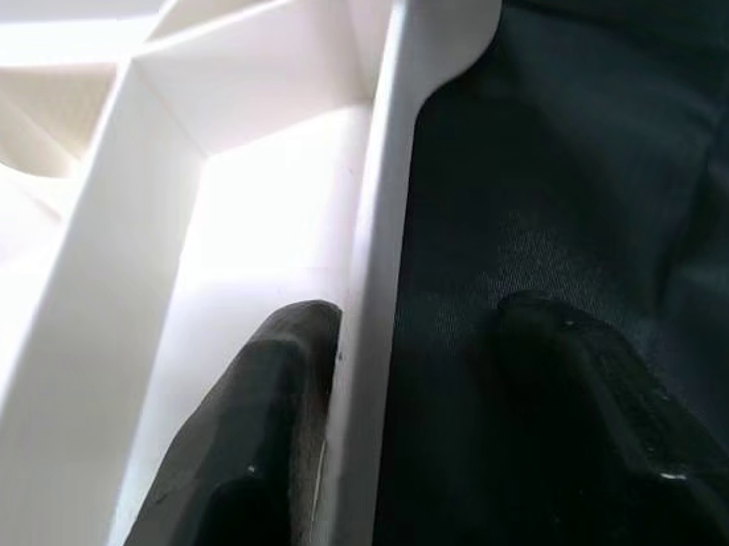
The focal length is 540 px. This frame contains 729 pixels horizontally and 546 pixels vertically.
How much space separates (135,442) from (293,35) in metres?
0.096

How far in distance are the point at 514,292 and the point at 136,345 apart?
0.082 meters

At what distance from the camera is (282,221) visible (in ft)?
0.436

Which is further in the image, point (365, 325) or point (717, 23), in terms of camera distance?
point (717, 23)

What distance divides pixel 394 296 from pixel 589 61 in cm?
8.2

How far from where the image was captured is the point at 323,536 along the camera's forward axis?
0.211ft

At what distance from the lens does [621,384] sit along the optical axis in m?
0.064

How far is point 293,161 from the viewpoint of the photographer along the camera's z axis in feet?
0.463

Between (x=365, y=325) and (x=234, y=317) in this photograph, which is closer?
(x=365, y=325)

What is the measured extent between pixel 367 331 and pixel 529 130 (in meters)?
0.072

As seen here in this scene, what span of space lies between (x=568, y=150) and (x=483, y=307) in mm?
42

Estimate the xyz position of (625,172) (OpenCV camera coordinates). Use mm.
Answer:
(55, -21, 112)

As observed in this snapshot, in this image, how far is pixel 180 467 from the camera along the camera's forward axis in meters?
0.061

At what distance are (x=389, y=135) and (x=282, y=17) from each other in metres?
0.047

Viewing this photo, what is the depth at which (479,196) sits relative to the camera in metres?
0.119

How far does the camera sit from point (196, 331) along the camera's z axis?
12.7 cm

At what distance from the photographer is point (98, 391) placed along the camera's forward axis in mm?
105

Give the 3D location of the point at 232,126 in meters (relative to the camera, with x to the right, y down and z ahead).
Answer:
(-0.035, -0.039, 0.144)

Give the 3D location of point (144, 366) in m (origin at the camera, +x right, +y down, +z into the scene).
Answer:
(-0.049, 0.021, 0.121)

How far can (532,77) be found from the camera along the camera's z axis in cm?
13.1

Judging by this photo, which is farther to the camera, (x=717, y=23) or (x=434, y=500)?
(x=717, y=23)
